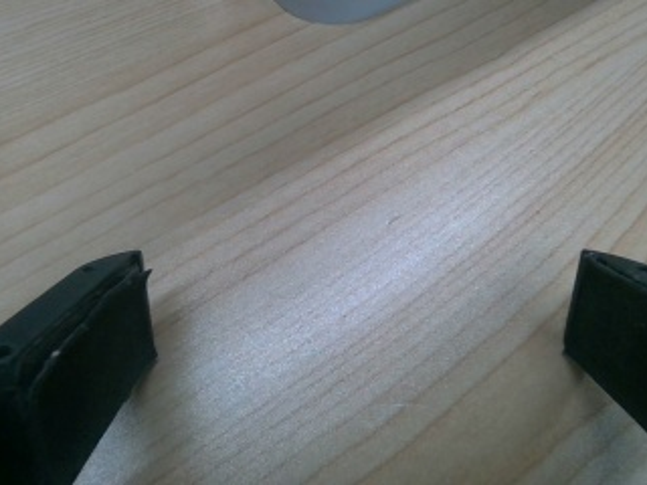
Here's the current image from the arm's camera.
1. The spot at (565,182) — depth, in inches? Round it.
5 in
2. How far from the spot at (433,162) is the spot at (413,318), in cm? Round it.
4 cm
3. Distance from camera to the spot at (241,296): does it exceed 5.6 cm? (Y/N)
Y
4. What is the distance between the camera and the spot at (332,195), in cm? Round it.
11 cm
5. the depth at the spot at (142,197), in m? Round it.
0.11 m
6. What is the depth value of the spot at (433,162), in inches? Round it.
5 in
